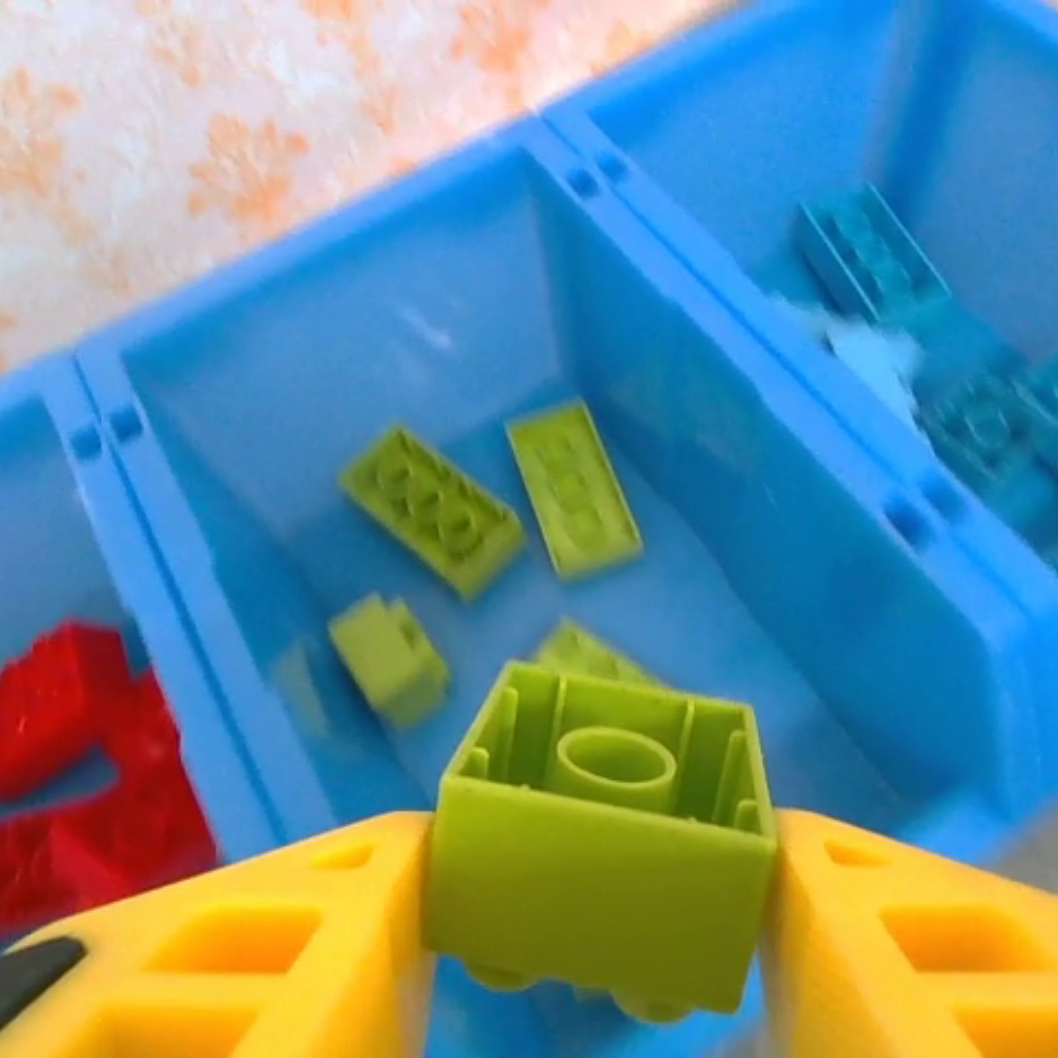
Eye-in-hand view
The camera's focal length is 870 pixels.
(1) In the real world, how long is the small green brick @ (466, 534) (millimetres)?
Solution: 67 mm
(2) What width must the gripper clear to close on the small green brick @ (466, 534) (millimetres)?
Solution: 32 mm
